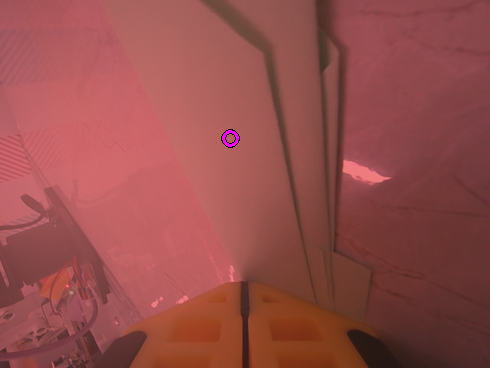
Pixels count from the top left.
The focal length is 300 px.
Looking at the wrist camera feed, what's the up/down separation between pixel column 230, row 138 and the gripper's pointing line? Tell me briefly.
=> A correction of 4.9 centimetres up.
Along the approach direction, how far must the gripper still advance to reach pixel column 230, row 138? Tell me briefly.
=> Around 0.6 centimetres forward.
